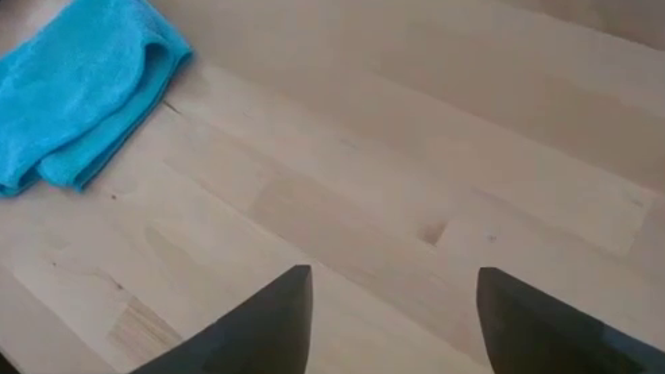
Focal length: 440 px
(1) I want to know how far point [409, 37] is from the camera.
Solution: 13 inches.
(2) I want to know how far point [47, 259] is from the camera.
Solution: 15 inches.
(3) I want to know how far point [642, 286] is from the camera.
Solution: 9 inches.
(4) I want to know how far point [185, 31] is from the camera.
Solution: 16 inches.
(5) I want to know how far point [182, 311] is from the camera.
Solution: 12 inches.
